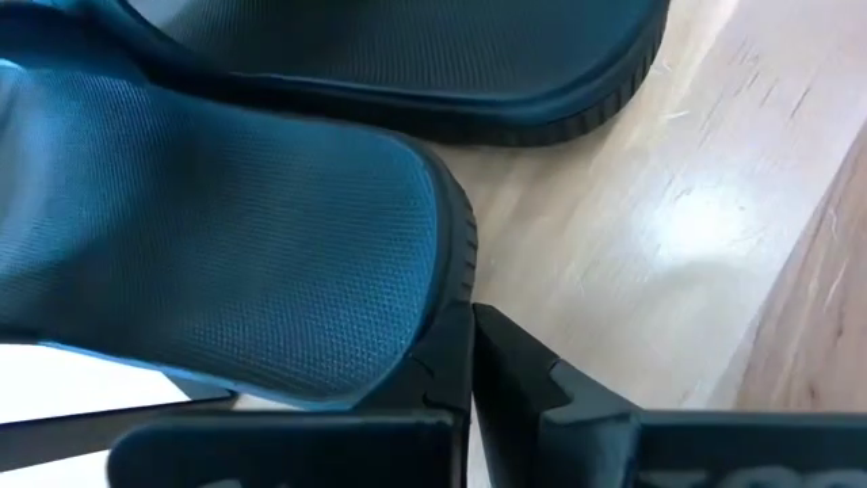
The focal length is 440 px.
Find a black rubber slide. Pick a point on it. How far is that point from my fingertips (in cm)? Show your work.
Where the fingertips would meet: at (477, 324), depth ≈ 11.0 cm
Black rubber slide: at (239, 241), depth ≈ 13.3 cm
Forward = object depth - fingertip depth = 13.3 - 11.0 = 2.3 cm
Right of the fingertips ≈ -7.0 cm
Down from the fingertips ≈ -2.1 cm
Distance = √(forward² + right² + down²) = √(2.3² + (-7.0)² + (-2.1)²) = 7.7 cm
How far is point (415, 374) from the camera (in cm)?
6.8
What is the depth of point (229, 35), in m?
0.154
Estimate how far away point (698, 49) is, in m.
0.137
